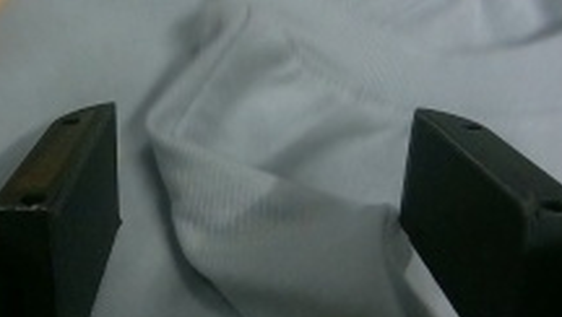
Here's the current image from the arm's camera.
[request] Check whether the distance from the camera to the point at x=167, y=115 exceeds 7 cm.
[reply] yep
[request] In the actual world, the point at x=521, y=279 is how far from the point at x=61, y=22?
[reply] 9.7 cm
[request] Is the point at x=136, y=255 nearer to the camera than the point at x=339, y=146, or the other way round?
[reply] the point at x=136, y=255
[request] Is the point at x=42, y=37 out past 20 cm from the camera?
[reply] nope
